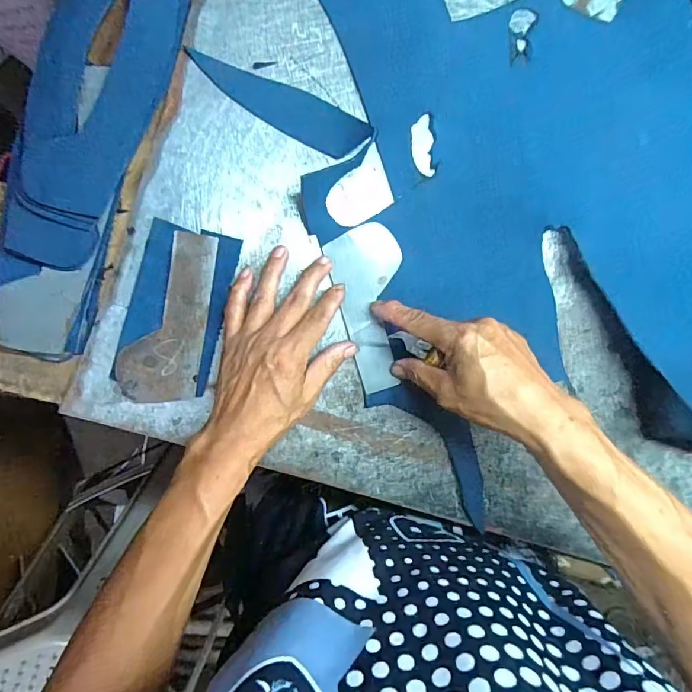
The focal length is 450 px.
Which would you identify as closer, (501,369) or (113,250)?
(501,369)

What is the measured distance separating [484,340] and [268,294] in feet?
0.57

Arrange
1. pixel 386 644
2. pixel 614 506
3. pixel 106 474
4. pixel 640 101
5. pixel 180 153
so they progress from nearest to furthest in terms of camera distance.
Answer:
pixel 386 644 < pixel 614 506 < pixel 180 153 < pixel 640 101 < pixel 106 474

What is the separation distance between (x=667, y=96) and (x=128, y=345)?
51.7cm

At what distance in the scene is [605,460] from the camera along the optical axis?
303 millimetres

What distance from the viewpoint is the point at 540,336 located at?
41.2 centimetres

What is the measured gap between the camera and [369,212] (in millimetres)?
392

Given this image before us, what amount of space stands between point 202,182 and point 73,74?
0.11 meters

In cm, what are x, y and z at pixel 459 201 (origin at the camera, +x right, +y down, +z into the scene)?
(9.8, -12.5, 39.4)

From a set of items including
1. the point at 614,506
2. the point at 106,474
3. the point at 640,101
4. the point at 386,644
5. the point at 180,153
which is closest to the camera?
the point at 386,644

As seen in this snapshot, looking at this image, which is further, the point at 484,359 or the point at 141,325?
the point at 141,325

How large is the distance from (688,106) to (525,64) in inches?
6.36

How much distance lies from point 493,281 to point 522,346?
8.2 centimetres

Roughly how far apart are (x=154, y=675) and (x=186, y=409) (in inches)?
7.35

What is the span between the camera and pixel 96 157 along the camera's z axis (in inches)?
13.72

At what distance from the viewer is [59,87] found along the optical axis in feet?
1.09

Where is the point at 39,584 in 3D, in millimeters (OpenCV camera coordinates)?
(-696, 541, 1032)

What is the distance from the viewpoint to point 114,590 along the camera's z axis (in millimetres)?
297

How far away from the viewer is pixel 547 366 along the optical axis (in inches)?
16.38

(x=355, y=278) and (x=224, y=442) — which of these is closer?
(x=224, y=442)

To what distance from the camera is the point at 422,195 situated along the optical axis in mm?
390

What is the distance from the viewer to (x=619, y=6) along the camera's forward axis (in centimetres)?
38.9

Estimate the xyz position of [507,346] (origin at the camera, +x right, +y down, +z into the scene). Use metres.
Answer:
(0.120, 0.001, 0.338)
